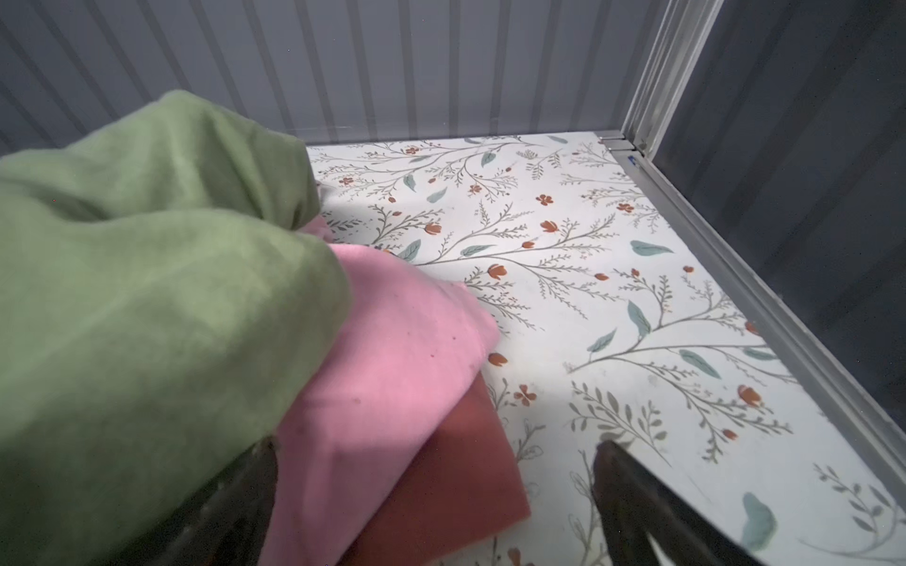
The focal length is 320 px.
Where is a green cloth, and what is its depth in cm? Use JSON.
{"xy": [174, 309], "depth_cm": 6.6}
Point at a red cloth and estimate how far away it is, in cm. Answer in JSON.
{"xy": [457, 496], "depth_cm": 13.1}
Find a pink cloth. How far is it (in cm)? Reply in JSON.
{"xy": [416, 340], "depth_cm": 15.6}
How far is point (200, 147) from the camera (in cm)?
11.0
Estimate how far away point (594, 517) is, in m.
0.150
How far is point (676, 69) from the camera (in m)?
0.379
